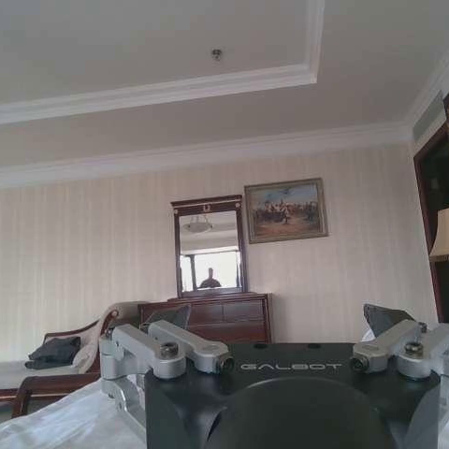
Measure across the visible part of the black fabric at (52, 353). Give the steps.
Actual span ≈ 25.7 cm
Edge pixels: (50, 339), (55, 367)
Span in the image = sqrt((55 - 50)^2 + (367 - 339)^2) = 28 px
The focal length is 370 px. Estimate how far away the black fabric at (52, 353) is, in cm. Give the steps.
Distance from the camera = focal length * actual span / span in the image = 370 * 25.7 / 28 = 339.6 cm
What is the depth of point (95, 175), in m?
3.978
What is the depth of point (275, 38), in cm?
252.6
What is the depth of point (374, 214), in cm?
364.5
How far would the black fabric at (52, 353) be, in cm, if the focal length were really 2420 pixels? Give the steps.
Distance from the camera = focal length * actual span / span in the image = 2420 * 25.7 / 28 = 2221.2 cm
